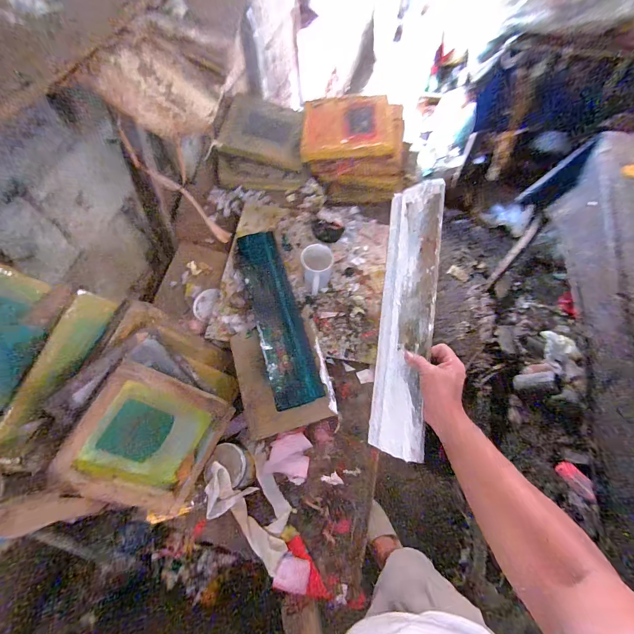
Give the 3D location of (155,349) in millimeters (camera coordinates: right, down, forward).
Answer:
(-341, 69, 669)

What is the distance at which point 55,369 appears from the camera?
2.082ft

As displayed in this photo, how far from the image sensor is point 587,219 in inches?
33.74

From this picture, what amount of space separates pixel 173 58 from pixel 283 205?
555mm

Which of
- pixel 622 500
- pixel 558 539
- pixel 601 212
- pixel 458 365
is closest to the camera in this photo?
pixel 558 539

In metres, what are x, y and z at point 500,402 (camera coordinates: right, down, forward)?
(0.844, 0.392, 1.453)

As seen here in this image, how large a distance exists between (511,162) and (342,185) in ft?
3.834

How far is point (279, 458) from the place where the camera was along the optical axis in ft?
2.459

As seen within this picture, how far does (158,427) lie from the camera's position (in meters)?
0.681

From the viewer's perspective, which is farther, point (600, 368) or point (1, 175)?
point (600, 368)

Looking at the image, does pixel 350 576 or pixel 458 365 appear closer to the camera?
pixel 458 365

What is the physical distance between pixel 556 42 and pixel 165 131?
146.9cm

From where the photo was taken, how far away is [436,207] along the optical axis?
589mm

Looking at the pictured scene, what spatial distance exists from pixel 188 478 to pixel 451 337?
1.285m

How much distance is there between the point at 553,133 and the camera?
140.9 cm

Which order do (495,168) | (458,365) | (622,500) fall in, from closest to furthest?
(458,365), (622,500), (495,168)

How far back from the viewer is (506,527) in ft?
1.288

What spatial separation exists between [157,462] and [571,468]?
1.513 meters

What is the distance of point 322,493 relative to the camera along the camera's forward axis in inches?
27.22

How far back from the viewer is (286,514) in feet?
2.261

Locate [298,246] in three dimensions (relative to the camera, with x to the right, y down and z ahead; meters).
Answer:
(-0.054, -0.208, 0.933)

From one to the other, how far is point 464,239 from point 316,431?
1.385 m

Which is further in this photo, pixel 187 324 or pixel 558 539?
pixel 187 324
